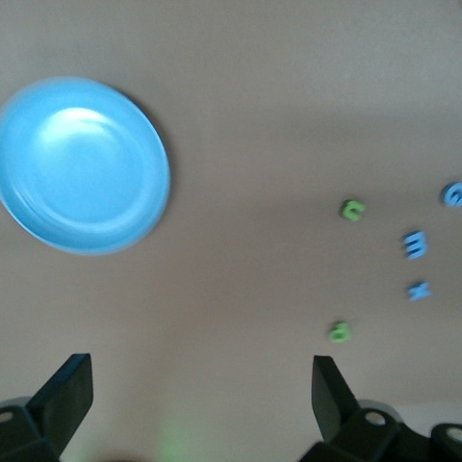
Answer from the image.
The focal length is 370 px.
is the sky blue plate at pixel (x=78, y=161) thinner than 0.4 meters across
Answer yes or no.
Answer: yes
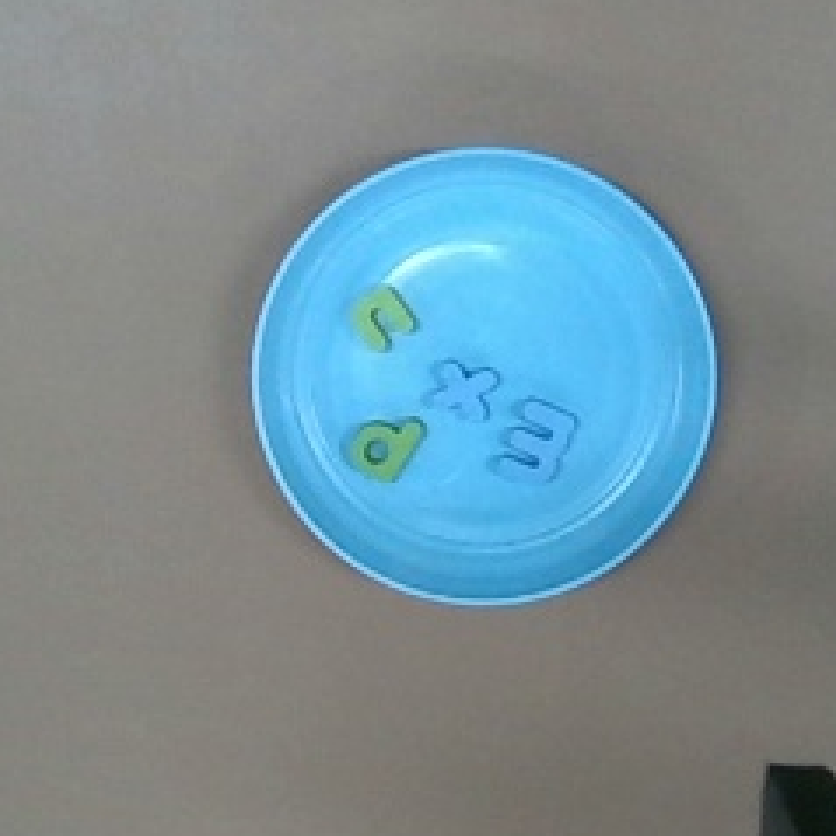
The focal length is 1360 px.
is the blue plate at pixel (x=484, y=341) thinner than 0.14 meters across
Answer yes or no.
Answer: no
